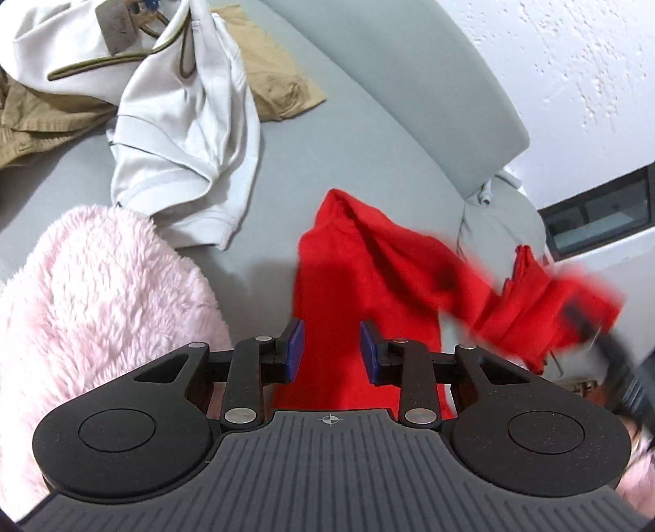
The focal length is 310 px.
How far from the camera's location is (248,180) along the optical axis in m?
0.259

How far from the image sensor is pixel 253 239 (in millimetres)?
255

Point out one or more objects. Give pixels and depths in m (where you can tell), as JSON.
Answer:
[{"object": "white garment", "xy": [184, 143], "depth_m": 0.185}, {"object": "grey sofa seat", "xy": [286, 163], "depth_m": 0.334}, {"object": "fluffy pink sleeve", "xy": [102, 307]}]

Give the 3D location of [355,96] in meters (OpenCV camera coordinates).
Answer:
(0.038, -0.295, 0.515)

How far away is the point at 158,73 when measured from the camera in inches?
5.93

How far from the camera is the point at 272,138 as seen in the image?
334 mm

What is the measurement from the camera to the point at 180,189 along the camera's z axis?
0.177 m

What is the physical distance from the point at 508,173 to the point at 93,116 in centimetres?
94.5

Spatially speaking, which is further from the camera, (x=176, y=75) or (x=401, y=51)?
(x=401, y=51)

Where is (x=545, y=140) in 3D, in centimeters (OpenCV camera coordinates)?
(63.7, -34.4, 70.4)

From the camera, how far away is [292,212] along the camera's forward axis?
31.1cm

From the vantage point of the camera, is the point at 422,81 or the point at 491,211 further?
the point at 491,211

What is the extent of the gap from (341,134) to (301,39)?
24.2 cm

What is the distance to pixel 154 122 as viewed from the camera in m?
0.163

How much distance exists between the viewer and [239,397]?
0.065 m

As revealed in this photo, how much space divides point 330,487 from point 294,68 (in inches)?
16.58

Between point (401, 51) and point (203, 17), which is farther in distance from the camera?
point (401, 51)

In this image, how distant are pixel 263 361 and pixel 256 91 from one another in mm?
284
